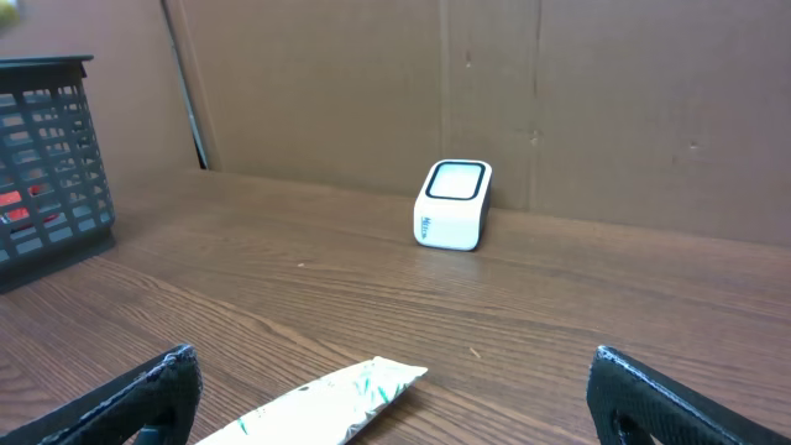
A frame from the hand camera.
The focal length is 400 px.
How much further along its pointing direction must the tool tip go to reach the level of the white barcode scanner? 41.2 cm
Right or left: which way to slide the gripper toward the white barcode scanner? Right
